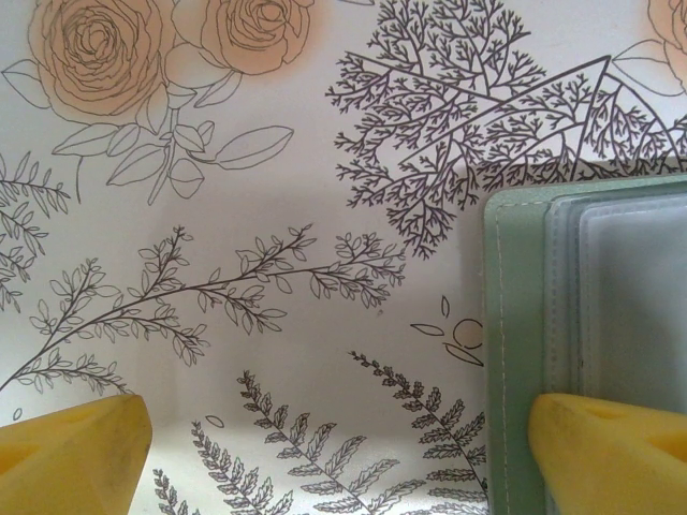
Question: Depth to point (249, 239), please. I need it in inches.
Answer: It's roughly 4.1 inches from the lens.

Question: Can you tell how far point (57, 87) is from the camera in inches?
Answer: 4.2 inches.

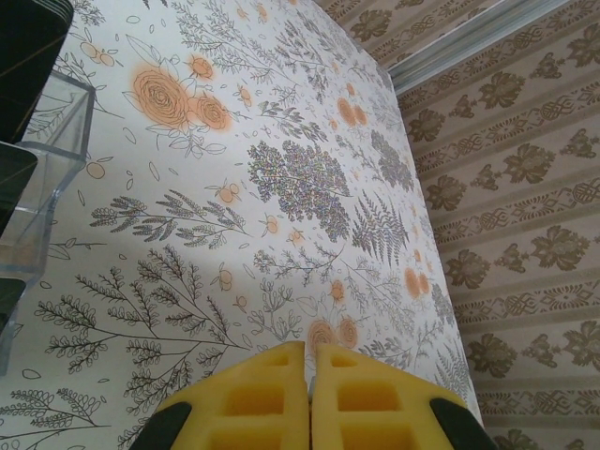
Question: Depth to point (126, 304), please. I need it in inches.
Answer: It's roughly 7.3 inches from the lens.

Question: Can you tell how far point (53, 277) is from the camera in inches?
Answer: 6.5 inches.

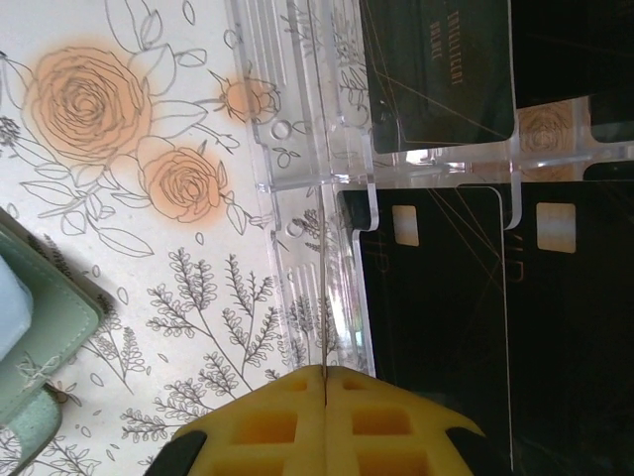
Question: Depth to point (297, 268), please. I need it in inches.
Answer: It's roughly 6.0 inches from the lens.

Question: Can you tell how far point (334, 337) is from the camera in inches?
Answer: 6.0 inches.

